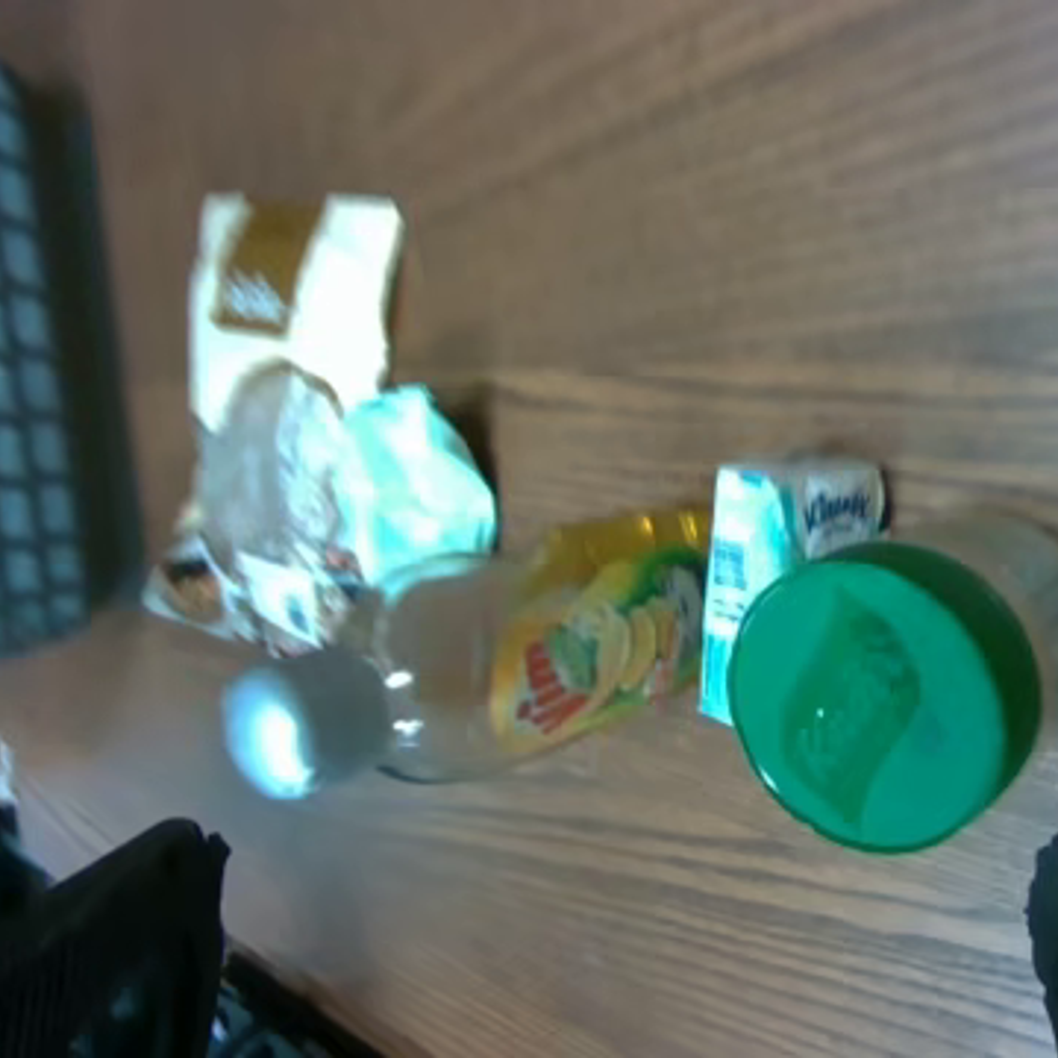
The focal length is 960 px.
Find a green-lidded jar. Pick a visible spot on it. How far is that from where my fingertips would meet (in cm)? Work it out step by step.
Where the fingertips would meet: pixel (644, 875), depth ~ 9.5 cm
Green-lidded jar: pixel (921, 648), depth ~ 19.6 cm
Ahead = object depth - fingertip depth = 19.6 - 9.5 = 10.1 cm
Right of the fingertips ~ 5.7 cm
Down from the fingertips ~ -0.9 cm
Total distance = sqrt(ahead**2 + right**2 + down**2) = sqrt(10.1**2 + 5.7**2 + (-0.9)**2) = 11.6 cm
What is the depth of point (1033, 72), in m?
0.24
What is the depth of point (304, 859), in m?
0.54
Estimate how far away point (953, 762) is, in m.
0.20
